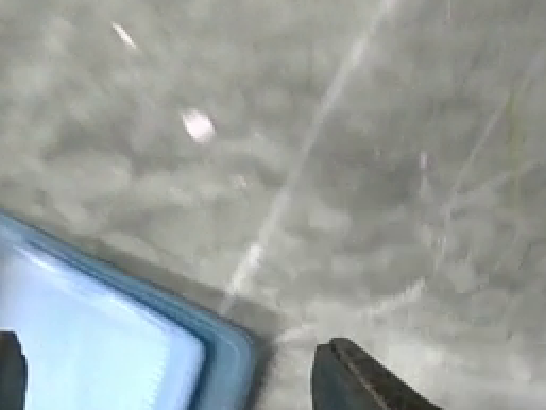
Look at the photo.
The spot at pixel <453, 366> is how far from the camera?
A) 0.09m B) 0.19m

B) 0.19m

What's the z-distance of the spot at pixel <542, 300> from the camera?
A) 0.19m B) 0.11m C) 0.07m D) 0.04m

A) 0.19m

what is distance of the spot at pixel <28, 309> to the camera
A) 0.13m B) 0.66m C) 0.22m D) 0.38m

C) 0.22m

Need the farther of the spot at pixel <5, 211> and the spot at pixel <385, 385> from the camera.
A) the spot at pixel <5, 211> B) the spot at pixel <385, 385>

A) the spot at pixel <5, 211>

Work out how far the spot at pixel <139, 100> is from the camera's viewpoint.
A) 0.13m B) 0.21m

B) 0.21m

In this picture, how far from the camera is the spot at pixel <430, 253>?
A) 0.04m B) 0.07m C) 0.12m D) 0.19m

D) 0.19m

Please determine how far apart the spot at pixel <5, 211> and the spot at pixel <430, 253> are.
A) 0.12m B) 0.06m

A) 0.12m

